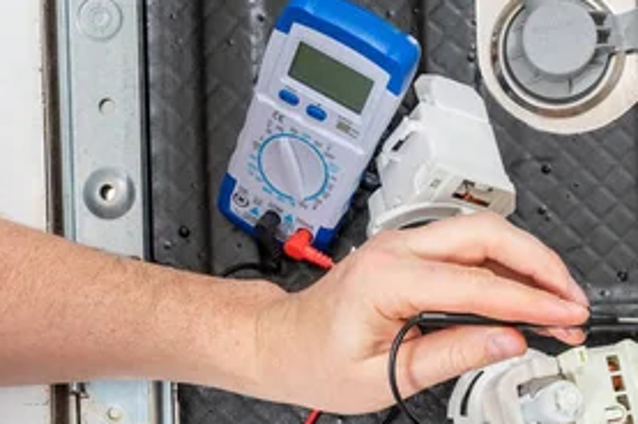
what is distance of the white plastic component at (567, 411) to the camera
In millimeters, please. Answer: About 816 mm.
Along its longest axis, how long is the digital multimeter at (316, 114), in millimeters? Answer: About 131 mm.
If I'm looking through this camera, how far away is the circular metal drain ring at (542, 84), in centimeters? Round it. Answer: About 92 cm.
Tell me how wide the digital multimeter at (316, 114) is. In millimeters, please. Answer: About 70 mm.
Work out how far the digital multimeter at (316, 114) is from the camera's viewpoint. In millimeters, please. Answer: About 895 mm.
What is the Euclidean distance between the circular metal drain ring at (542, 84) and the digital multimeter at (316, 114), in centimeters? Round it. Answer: About 12 cm.
